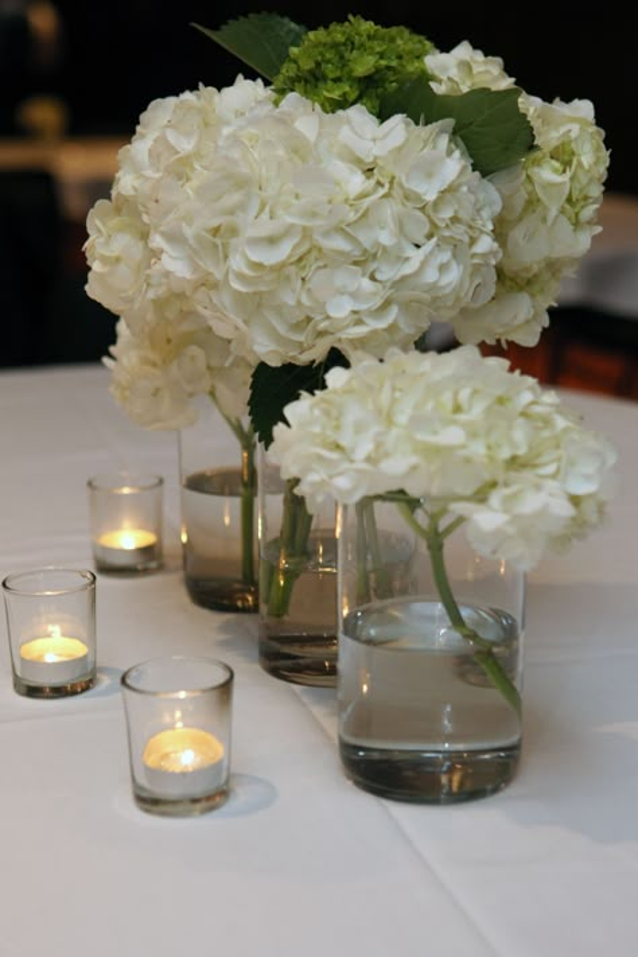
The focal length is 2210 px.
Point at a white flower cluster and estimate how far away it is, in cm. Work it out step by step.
Position in the image: (292, 224)
Opposite edges: (90, 216), (494, 240)
Apparent size = √((494 − 90)² + (240 − 216)²) = 405 px
Physical size ≈ 19.5 cm
Distance from the camera = focal length × physical size ÷ apparent size = 2210 × 19.5 ÷ 405 = 106.4 cm
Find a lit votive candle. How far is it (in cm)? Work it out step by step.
Position in the image: (183, 762)
Opposite edges: (143, 762), (222, 763)
Apparent size = √((222 − 143)² + (763 − 762)²) = 79 px
Physical size ≈ 3.7 cm
Distance from the camera = focal length × physical size ÷ apparent size = 2210 × 3.7 ÷ 79 = 103.5 cm
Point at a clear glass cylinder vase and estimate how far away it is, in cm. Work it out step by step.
Position in the image: (424, 657)
Opposite edges: (403, 504), (446, 802)
Apparent size = √((446 − 403)² + (802 − 504)²) = 301 px
Physical size ≈ 14.1 cm
Distance from the camera = focal length × physical size ÷ apparent size = 2210 × 14.1 ÷ 301 = 103.5 cm
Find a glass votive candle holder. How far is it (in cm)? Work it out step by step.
Position in the image: (179, 734)
Opposite edges: (178, 657), (181, 816)
Apparent size = √((181 − 178)² + (816 − 657)²) = 159 px
Physical size ≈ 7.4 cm
Distance from the camera = focal length × physical size ÷ apparent size = 2210 × 7.4 ÷ 159 = 102.9 cm
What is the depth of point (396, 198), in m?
1.06
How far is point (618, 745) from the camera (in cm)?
111.6
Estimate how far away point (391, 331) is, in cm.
107.8
